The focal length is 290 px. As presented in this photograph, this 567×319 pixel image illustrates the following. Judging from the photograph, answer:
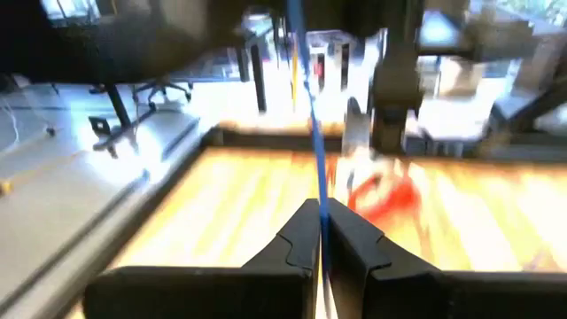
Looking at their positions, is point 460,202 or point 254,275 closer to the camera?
point 254,275

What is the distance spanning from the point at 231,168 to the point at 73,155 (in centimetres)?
245.4

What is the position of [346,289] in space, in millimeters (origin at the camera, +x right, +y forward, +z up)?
(15, 68, -31)

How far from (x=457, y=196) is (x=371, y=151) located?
16.4cm

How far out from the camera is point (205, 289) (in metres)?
0.04

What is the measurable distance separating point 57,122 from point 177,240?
3.46 meters

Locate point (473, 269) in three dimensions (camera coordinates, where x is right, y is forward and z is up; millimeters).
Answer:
(211, 319, -121)

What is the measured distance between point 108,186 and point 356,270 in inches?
88.22

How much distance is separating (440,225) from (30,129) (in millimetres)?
3742

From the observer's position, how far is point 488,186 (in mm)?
434

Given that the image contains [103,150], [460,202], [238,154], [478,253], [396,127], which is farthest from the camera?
[103,150]

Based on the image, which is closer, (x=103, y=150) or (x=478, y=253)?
(x=478, y=253)

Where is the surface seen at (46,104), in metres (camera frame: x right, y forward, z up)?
(-2.824, 3.338, 0.684)

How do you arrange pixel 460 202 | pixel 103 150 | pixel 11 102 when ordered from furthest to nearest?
pixel 11 102
pixel 103 150
pixel 460 202

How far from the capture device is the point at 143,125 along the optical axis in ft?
8.91

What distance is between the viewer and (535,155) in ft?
1.53

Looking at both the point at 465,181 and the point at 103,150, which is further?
the point at 103,150

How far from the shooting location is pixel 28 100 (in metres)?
3.39

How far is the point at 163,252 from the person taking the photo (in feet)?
1.24

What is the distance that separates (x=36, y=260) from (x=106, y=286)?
1924mm

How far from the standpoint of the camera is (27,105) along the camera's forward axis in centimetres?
339.2

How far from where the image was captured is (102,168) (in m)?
2.13

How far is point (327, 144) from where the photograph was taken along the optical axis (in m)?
0.55
